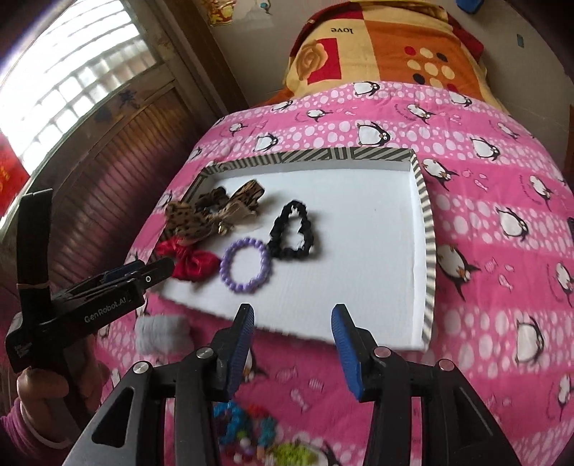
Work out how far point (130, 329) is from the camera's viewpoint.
I'd estimate 10.1 in.
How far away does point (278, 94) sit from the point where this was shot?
About 20.2 in.
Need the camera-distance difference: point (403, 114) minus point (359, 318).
Estimated 3.9 in.
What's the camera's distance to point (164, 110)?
Depth: 18.3 in.
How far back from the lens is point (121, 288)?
Maybe 4.4 in.
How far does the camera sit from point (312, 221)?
Point (312, 221) sits about 9.9 in away.
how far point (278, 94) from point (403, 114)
Roughly 15.4 in in a straight line.
